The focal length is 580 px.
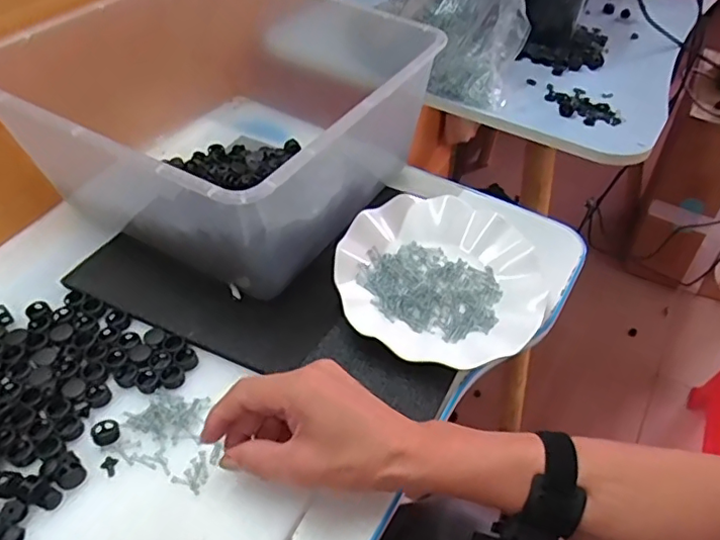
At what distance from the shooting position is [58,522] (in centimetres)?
39.8

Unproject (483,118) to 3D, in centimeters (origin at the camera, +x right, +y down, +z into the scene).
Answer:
(13.7, -16.5, 61.9)

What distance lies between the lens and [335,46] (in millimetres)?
656

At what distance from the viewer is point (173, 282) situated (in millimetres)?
534

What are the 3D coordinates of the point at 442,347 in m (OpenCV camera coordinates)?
(0.068, 0.063, 0.459)

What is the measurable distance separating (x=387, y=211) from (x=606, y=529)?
327 mm

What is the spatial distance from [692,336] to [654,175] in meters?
0.396

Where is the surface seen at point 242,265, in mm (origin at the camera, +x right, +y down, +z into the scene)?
(-92, -3, 481)

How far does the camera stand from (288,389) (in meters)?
0.361

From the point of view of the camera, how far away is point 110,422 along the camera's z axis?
0.442 meters

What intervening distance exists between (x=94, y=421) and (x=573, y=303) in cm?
105.3

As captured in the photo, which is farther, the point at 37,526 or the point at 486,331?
the point at 486,331

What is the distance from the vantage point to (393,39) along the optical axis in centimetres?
60.3

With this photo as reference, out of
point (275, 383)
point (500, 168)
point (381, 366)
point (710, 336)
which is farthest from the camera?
point (500, 168)

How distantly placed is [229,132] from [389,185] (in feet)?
0.680

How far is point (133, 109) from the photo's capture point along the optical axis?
64.2 centimetres

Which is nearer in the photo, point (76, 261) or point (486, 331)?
point (486, 331)

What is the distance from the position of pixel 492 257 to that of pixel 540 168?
233 mm

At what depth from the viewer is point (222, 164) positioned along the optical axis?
603 millimetres

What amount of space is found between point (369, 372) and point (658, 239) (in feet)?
3.431

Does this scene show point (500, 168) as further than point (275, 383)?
Yes

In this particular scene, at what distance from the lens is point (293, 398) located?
35.8 centimetres

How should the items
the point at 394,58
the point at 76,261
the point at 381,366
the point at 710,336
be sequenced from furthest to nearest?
1. the point at 710,336
2. the point at 394,58
3. the point at 76,261
4. the point at 381,366
